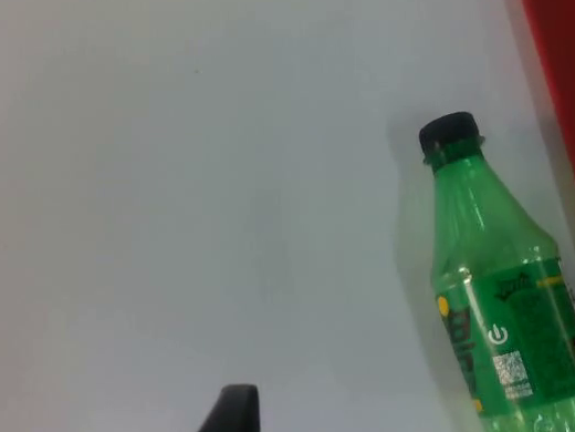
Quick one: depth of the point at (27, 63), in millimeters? 392 mm.
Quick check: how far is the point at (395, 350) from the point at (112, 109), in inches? 8 in.
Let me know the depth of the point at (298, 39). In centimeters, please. 39 cm.
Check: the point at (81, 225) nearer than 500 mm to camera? Yes.
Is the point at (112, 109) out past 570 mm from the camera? No.
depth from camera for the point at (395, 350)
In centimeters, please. 35 cm.
